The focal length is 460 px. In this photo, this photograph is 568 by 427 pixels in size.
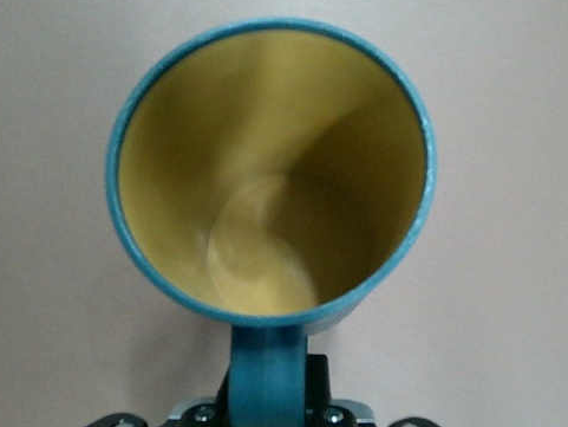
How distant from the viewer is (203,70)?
0.133 meters

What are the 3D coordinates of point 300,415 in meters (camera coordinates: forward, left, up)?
(0.116, -0.004, -0.052)

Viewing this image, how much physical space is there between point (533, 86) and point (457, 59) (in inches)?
2.02

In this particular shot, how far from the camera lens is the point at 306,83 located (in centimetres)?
14.2

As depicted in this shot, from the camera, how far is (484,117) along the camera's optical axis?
27.4cm

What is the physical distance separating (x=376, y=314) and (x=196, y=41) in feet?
0.568

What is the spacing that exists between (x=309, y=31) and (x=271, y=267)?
104 millimetres

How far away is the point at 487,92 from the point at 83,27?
242mm

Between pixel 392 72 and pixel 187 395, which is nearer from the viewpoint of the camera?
pixel 392 72

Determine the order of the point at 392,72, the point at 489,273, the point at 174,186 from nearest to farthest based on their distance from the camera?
the point at 392,72 → the point at 174,186 → the point at 489,273

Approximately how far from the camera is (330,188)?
8.04 inches

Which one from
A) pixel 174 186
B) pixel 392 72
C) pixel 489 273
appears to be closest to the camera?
pixel 392 72

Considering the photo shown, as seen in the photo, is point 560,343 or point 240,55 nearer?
point 240,55

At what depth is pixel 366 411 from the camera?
0.123m

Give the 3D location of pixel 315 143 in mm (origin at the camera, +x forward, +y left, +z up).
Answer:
(174, -12, 26)

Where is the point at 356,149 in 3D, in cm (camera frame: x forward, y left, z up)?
(16.3, -2.6, 2.3)

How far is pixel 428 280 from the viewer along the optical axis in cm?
25.1

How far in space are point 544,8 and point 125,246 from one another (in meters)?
0.312

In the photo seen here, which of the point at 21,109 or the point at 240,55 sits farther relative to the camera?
the point at 21,109

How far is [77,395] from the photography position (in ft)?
0.748

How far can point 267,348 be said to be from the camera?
119mm

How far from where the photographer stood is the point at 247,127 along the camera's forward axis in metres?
0.164

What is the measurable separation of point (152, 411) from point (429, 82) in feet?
0.788
